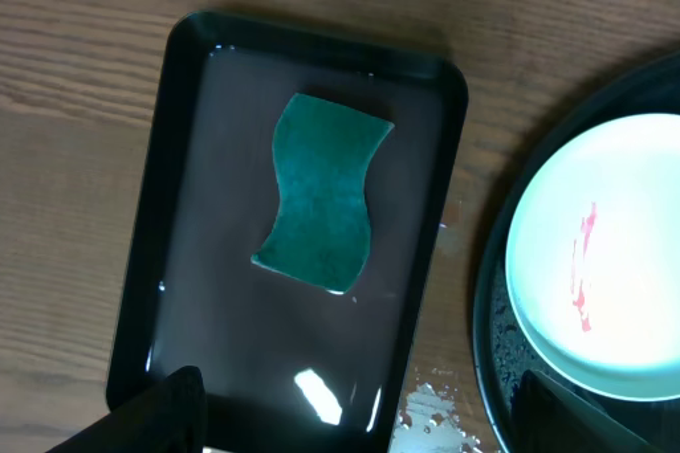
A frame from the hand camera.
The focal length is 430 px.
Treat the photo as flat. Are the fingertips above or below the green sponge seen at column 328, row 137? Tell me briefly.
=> In the photo, the fingertips are below the green sponge seen at column 328, row 137.
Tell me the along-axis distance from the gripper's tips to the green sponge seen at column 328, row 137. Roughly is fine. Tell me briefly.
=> 20cm or so.
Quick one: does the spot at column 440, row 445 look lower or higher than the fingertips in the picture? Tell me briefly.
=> In the picture, the spot at column 440, row 445 appears lower than the fingertips.
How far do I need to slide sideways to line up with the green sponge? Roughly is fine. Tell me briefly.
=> Approximately 2cm left.
